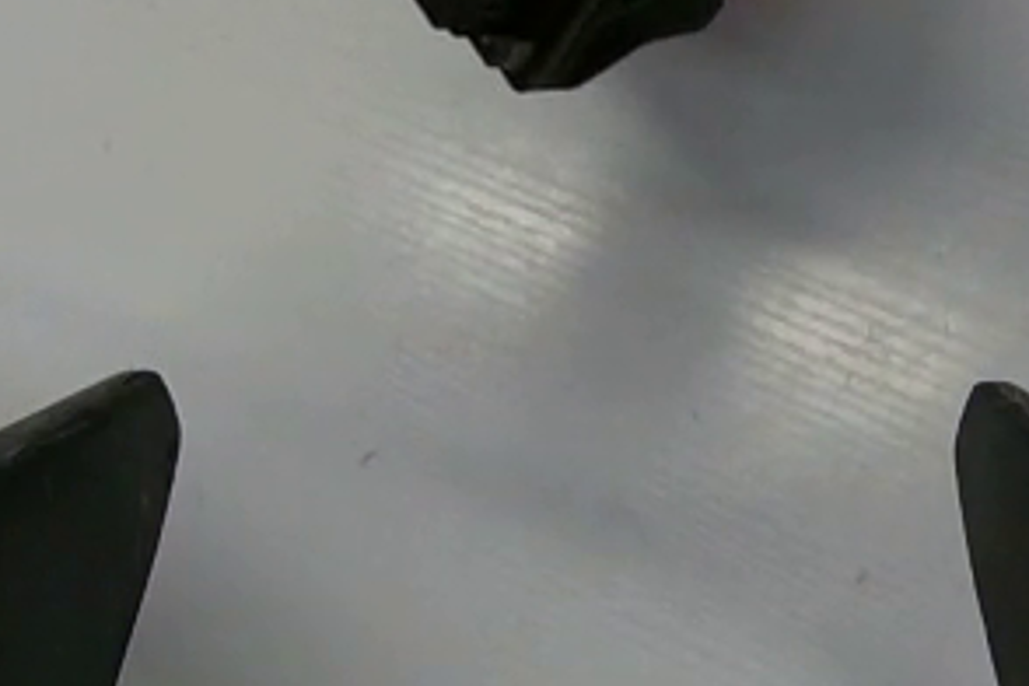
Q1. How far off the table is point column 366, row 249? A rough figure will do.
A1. About 0 centimeters

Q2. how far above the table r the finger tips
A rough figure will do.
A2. About 21 centimeters

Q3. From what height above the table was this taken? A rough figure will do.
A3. About 35 centimeters

